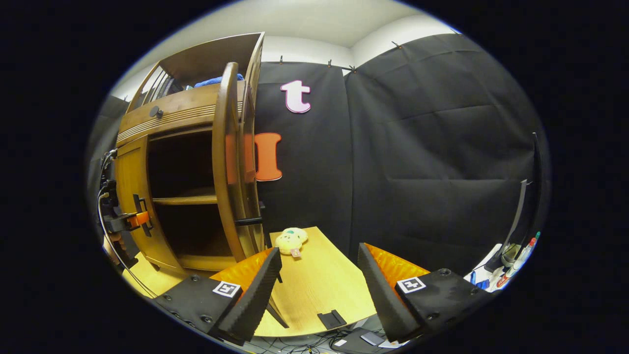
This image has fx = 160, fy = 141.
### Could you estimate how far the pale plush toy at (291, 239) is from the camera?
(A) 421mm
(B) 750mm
(B)

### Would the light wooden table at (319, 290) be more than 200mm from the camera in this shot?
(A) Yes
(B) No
(A)

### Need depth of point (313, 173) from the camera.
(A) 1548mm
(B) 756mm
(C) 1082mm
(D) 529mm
(C)

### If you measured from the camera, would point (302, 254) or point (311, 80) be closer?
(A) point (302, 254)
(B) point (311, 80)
(A)

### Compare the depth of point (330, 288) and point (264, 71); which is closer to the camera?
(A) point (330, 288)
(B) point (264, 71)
(A)

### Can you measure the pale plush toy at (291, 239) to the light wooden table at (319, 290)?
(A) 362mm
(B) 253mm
(A)

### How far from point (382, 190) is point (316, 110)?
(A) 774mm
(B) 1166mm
(A)

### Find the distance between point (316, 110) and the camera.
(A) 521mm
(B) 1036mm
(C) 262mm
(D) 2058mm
(B)

